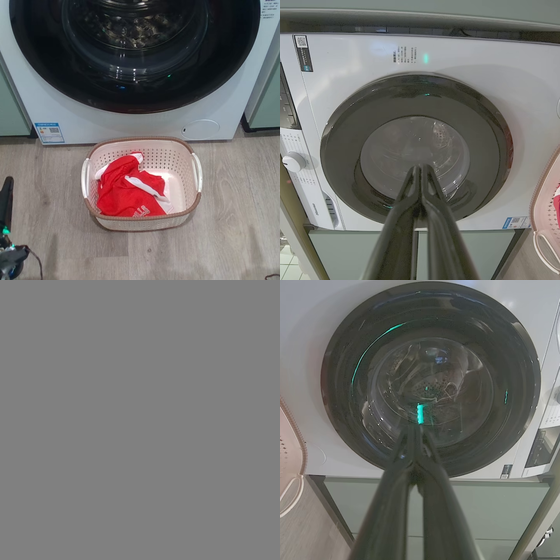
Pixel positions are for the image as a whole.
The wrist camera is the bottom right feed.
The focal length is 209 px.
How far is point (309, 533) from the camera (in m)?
0.819
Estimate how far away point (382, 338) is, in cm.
42.1
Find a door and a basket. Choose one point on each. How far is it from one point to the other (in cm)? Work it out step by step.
Door: pixel (429, 378), depth ≈ 51.1 cm
Basket: pixel (285, 450), depth ≈ 54.2 cm
Gap across the image ≈ 41.9 cm
Depth gap = 54.2 - 51.1 = 3.1 cm
Straight-line distance = √(gap across the image² + depth gap²) = √(41.9² + 3.1²) = 42.0 cm
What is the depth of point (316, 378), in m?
0.509
